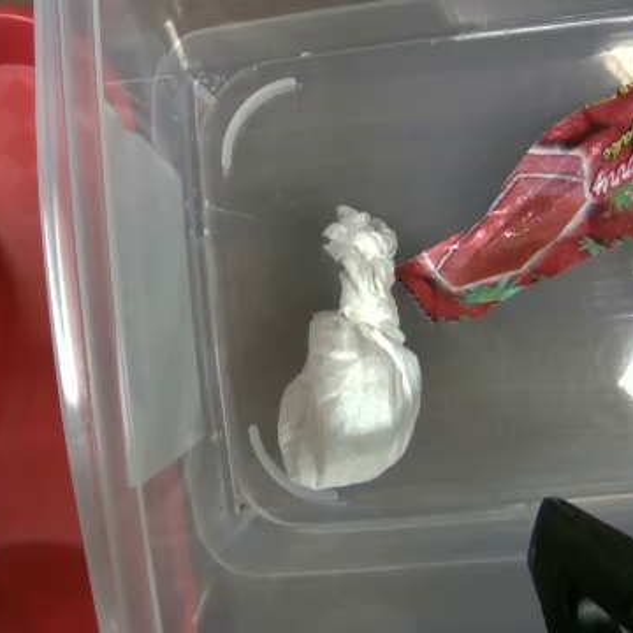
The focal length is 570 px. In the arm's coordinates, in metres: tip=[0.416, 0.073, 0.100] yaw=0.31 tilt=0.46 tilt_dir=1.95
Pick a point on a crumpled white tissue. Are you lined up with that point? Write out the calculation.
Crumpled white tissue: at (354, 396)
Going straight down, the gripper lands at: (267, 423)
Error right in the picture ≈ 0.025 m
Error up in the picture ≈ 0.014 m
Picture right, in the arm's axes = (cos(yaw), sin(yaw)) = (cos(0.31), sin(0.31)) = (0.952, 0.305)
Picture up, in the arm's axes = (-sin(yaw), cos(yaw)) = (-0.305, 0.952)
Move = error right × picture right + error up × picture up = 0.025 × (0.952, 0.305) + 0.014 × (-0.305, 0.952) = (0.020, 0.021) m
New position = tip + move = (0.416, 0.073) + (0.020, 0.021) = (0.436, 0.094) m
Length of the move = √(0.020² + 0.021²) = 0.029 m
Lined up (within 0.02 m)? 0.029 ≥ 0.02, so no
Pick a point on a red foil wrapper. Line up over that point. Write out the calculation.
Red foil wrapper: at (596, 167)
Going straight down, the gripper lands at: (267, 423)
Error right in the picture ≈ 0.106 m
Error up in the picture ≈ 0.086 m
Picture right, in the arm's axes = (cos(yaw), sin(yaw)) = (cos(0.31), sin(0.31)) = (0.952, 0.305)
Picture up, in the arm's axes = (-sin(yaw), cos(yaw)) = (-0.305, 0.952)
Move = error right × picture right + error up × picture up = 0.106 × (0.952, 0.305) + 0.086 × (-0.305, 0.952) = (0.075, 0.114) m
New position = tip + move = (0.416, 0.073) + (0.075, 0.114) = (0.491, 0.187) m
Length of the move = √(0.075² + 0.114²) = 0.136 m
Lined up before the move (within 0.02 m)? 0.136 ≥ 0.02, so no
